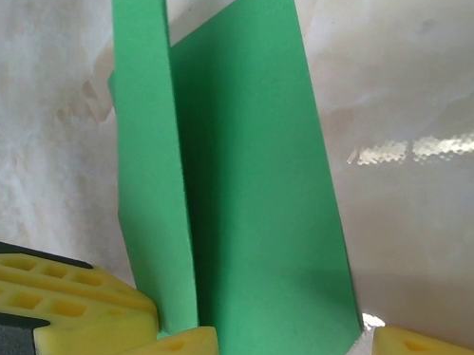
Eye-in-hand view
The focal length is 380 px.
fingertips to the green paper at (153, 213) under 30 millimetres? No.
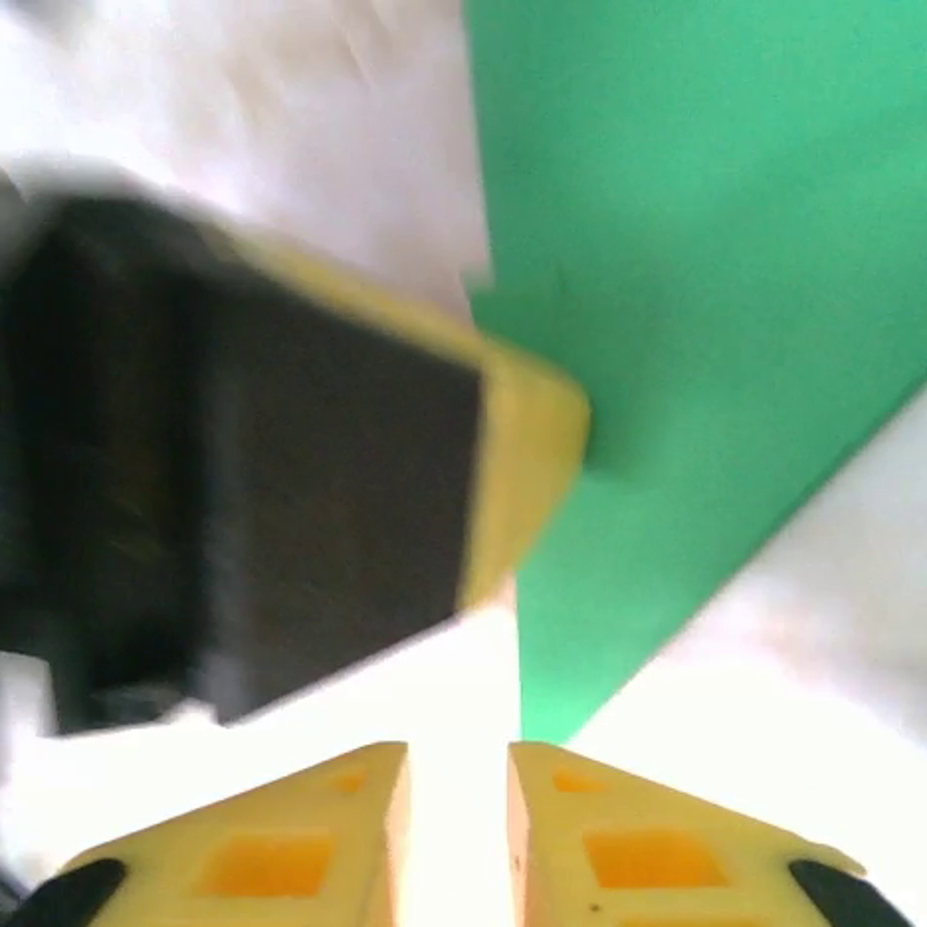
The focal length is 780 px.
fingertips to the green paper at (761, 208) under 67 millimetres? No.
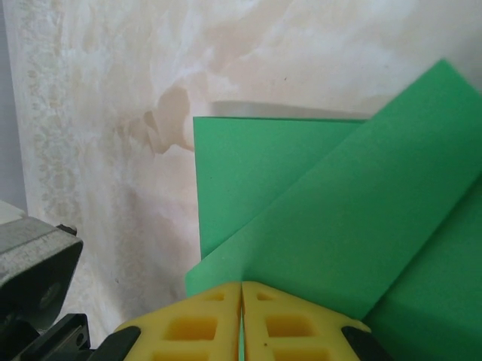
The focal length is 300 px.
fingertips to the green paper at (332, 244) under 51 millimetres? Yes.
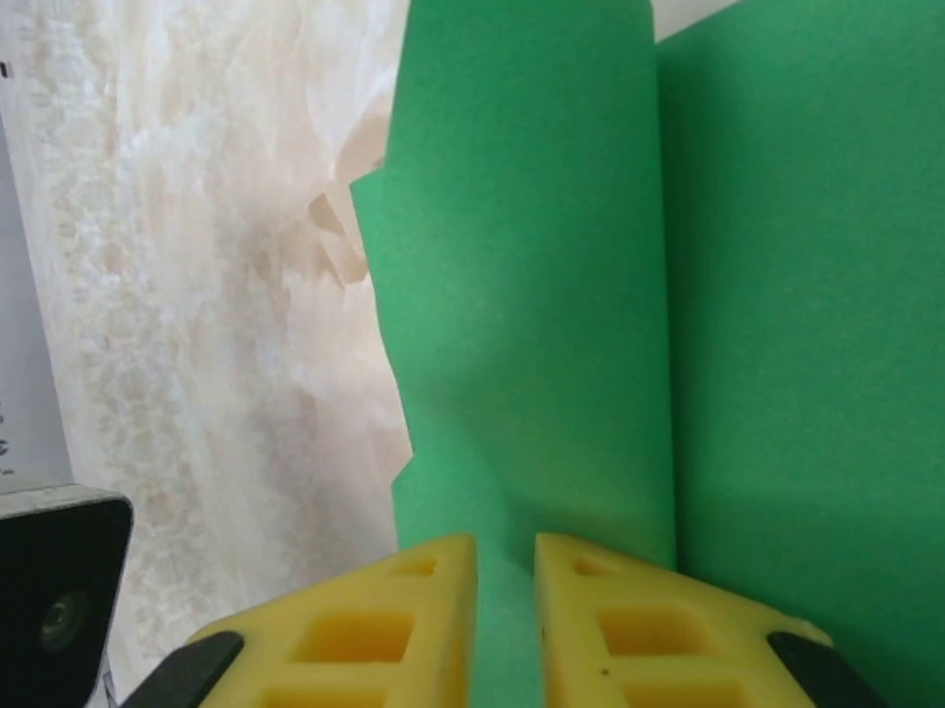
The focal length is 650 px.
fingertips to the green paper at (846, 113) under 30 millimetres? No.
